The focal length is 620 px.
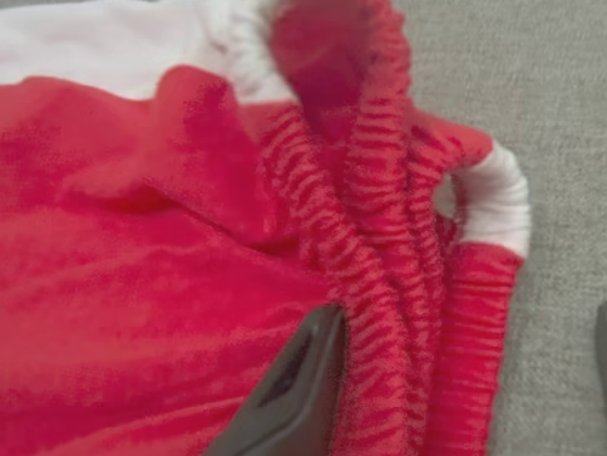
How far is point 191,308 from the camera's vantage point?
0.12 metres

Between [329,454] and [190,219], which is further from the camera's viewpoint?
[190,219]

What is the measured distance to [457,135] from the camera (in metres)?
0.11

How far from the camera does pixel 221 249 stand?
121 mm

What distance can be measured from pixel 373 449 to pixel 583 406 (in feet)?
0.11

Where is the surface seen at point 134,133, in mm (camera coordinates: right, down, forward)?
(-34, -19, 141)

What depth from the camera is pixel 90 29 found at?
17.1cm

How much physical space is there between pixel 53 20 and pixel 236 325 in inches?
4.16

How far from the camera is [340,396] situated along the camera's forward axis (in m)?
0.10

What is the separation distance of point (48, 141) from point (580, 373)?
0.12 meters

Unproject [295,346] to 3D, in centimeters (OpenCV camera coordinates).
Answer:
(-0.1, 1.8, 9.6)

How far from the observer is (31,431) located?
0.11 metres

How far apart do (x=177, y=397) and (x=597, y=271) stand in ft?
0.24

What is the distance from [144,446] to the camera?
0.335ft

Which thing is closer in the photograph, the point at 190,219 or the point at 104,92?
the point at 190,219

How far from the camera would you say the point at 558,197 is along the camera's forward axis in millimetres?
110

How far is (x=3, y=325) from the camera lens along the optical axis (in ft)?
0.41

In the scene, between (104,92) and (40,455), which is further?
(104,92)

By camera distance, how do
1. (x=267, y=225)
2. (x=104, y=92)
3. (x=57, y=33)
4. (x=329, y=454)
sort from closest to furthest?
(x=329, y=454)
(x=267, y=225)
(x=104, y=92)
(x=57, y=33)

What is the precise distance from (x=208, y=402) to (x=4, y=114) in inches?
3.18

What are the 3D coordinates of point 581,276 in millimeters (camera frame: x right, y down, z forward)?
(47, 8, 98)

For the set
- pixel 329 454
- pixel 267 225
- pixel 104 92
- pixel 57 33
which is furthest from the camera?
pixel 57 33
